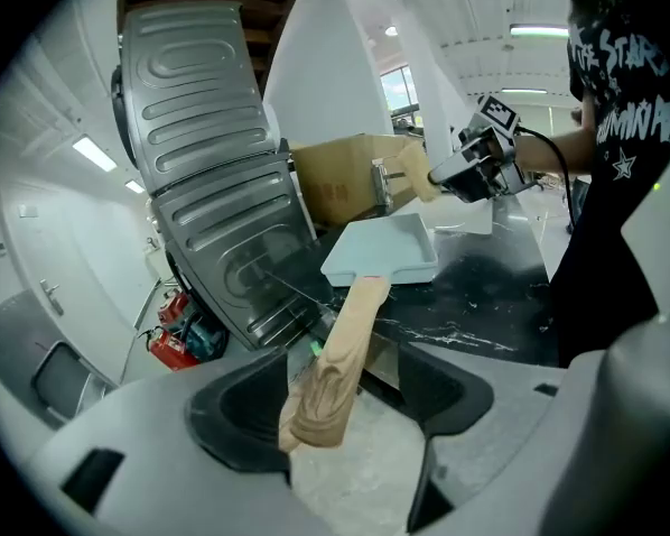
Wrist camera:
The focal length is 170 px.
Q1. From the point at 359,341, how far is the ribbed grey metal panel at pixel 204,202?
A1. Somewhere around 0.610 meters.

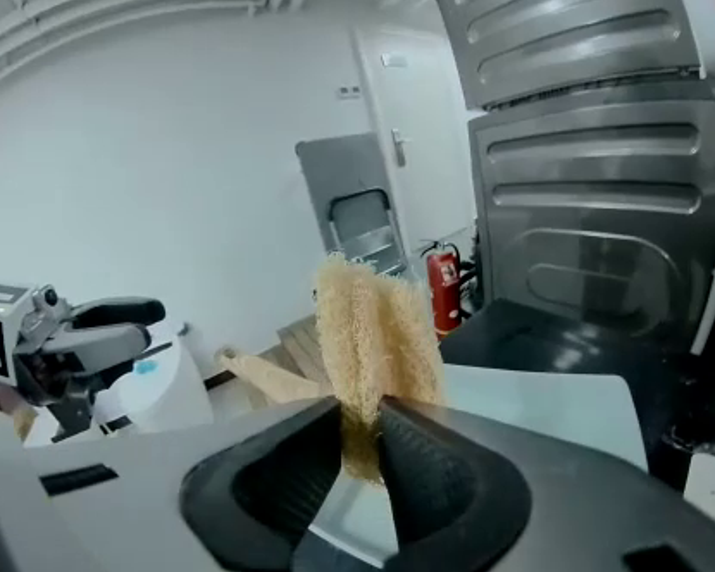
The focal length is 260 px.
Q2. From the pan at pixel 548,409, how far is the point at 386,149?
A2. Somewhere around 2.239 meters.

